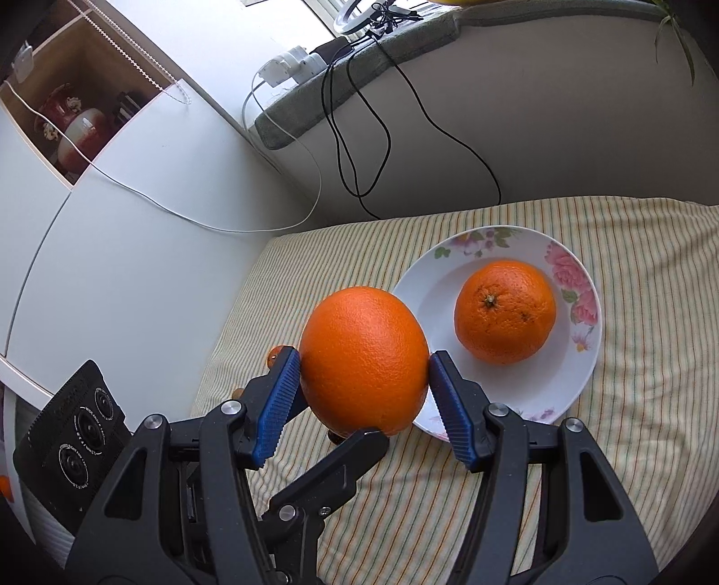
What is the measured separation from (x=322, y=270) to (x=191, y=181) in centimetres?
31.5

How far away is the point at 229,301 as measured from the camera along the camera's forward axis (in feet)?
1.61

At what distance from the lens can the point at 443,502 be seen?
0.487 ft

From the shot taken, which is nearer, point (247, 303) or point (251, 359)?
point (251, 359)

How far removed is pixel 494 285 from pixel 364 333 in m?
0.10

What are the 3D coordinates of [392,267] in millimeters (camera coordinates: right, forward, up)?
(35, 309, 19)

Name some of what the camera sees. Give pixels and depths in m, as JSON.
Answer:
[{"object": "plate", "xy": [579, 383], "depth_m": 0.122}]

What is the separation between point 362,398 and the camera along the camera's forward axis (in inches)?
3.67

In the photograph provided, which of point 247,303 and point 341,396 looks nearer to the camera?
point 341,396

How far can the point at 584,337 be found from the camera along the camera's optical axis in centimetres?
13.7

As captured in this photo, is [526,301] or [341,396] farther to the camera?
[526,301]

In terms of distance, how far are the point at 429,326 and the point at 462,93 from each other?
0.986ft

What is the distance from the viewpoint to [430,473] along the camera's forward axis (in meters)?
0.17

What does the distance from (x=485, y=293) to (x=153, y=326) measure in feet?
1.59

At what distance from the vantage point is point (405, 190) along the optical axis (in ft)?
1.56

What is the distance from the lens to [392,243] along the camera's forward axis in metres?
0.33

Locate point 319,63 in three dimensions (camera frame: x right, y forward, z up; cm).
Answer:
(-6.9, 34.6, 36.5)

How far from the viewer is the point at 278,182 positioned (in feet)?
1.87
